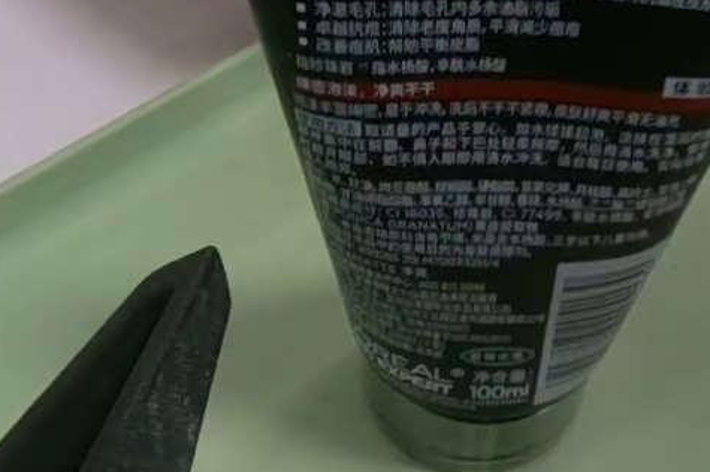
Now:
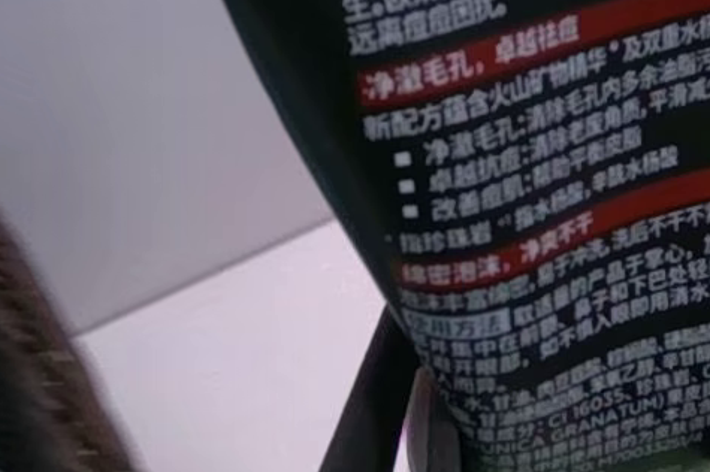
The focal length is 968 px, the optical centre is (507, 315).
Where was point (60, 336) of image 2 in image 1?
out of view
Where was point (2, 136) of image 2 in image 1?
out of view
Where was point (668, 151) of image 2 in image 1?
on the gripper
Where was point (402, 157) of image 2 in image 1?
on the gripper
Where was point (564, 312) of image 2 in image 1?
on the gripper
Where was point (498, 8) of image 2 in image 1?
on the gripper
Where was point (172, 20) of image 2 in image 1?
out of view
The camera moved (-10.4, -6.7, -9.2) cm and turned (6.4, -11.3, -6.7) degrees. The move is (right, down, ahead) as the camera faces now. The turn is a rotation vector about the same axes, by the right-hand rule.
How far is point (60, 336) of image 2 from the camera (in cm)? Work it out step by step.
In image 1: out of view, so can't triangulate
Depth ≈ 24.4 cm
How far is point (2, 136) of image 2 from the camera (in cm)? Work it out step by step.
In image 1: out of view, so can't triangulate
Depth ≈ 29.9 cm
